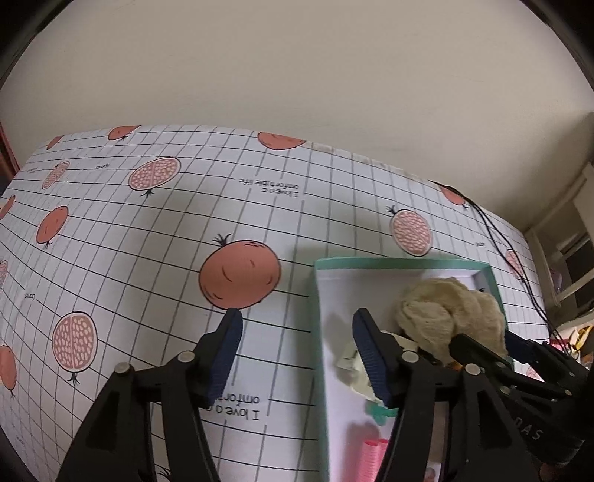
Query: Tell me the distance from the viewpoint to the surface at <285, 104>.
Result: 29.8cm
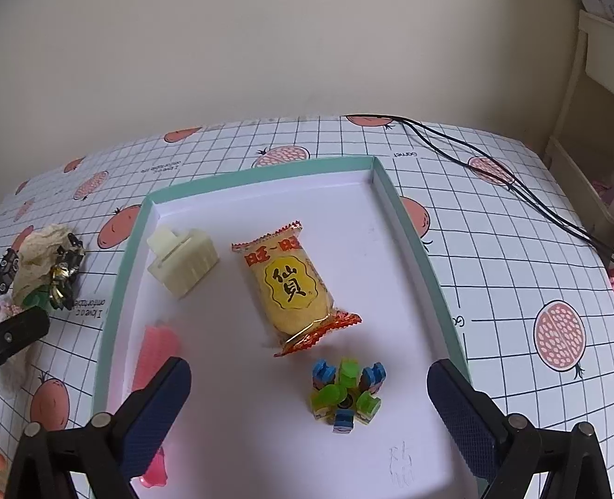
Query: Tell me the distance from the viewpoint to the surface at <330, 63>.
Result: 37.1cm
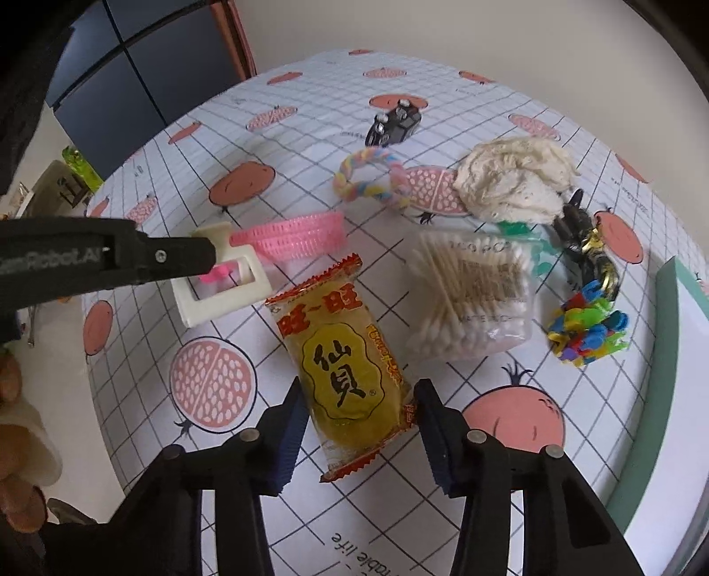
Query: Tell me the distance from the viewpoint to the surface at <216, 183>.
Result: 23.0cm
